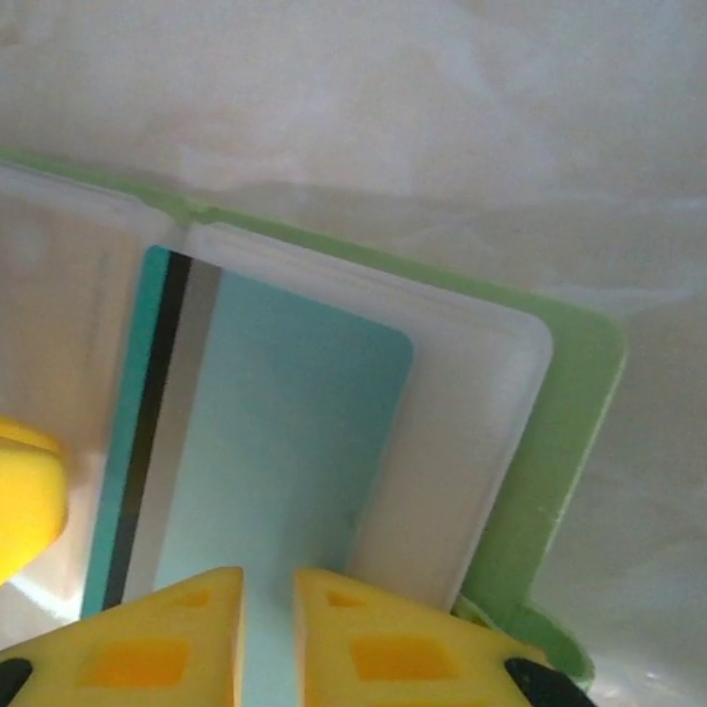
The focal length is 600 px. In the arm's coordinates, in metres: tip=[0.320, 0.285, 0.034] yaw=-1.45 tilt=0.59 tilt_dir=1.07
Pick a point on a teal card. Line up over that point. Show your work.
Teal card: pixel (282, 428)
Going straight down, the gripper lands at: (291, 579)
Error right in the image ≈ -0.003 m
Error up in the image ≈ 0.026 m
Image right, in the arm's axes = (cos(yaw), sin(yaw)) = (cos(-1.45), sin(-1.45)) = (0.121, -0.993)
Image up, in the arm's axes = (-sin(yaw), cos(yaw)) = (0.993, 0.121)
Move = error right * image right + error up * image up = -0.003 * (0.121, -0.993) + 0.026 * (0.993, 0.121) = (0.025, 0.006) m
Target = tip + move = (0.320, 0.285) + (0.025, 0.006) = (0.345, 0.291) m
Length of the move = sqrt(0.025^2 + 0.006^2) = 0.026 m
Lined up before the move (within 0.02 m)? 0.026 >= 0.02, so no
